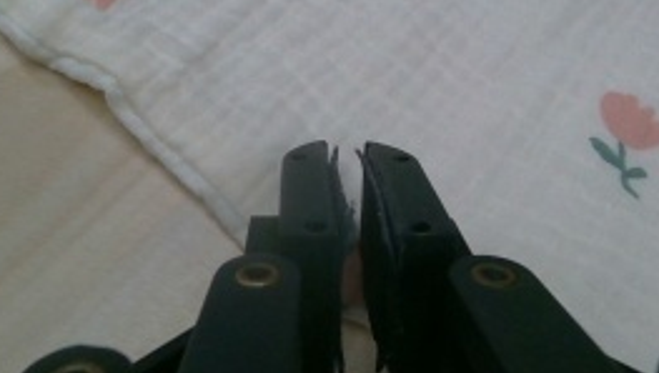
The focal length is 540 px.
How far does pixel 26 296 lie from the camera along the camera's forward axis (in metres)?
0.098

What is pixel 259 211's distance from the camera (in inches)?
3.77

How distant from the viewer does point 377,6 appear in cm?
13.9

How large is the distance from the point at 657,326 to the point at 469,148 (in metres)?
0.046

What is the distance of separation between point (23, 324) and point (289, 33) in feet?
0.269

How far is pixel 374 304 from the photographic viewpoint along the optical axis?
8.8cm

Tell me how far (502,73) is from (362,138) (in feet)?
0.148

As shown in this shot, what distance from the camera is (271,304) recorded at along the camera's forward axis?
0.212 feet

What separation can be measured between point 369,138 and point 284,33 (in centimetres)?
3.5

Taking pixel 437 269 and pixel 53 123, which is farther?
pixel 53 123

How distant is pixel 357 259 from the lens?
0.311ft

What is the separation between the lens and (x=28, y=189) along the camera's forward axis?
0.348 feet

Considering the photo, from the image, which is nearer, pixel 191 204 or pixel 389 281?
pixel 389 281

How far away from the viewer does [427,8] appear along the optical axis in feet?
0.469

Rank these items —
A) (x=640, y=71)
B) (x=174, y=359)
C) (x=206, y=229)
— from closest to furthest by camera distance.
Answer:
(x=174, y=359) → (x=206, y=229) → (x=640, y=71)

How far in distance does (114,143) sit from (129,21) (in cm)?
3.5

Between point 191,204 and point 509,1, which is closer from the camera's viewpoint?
point 191,204

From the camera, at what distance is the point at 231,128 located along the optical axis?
0.103m

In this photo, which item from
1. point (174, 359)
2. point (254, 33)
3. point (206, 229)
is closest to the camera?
point (174, 359)

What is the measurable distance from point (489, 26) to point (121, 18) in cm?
9.5

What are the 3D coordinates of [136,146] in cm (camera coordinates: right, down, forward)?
(-4.2, -0.9, 11.5)

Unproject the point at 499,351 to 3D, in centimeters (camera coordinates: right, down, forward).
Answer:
(1.8, 1.7, 5.9)

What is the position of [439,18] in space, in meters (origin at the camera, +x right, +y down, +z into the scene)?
(0.028, -0.044, 0.141)
